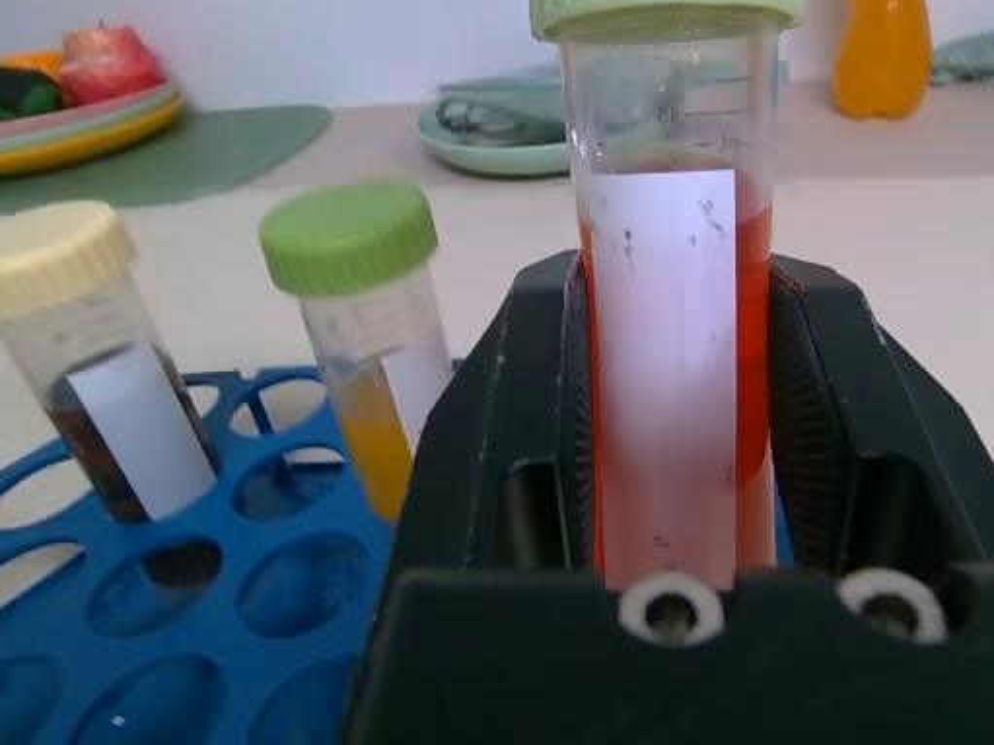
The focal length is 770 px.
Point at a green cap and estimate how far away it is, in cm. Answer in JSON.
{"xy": [337, 240], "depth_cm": 14.9}
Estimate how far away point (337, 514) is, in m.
0.181
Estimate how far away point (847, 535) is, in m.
0.069
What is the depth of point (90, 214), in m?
0.171
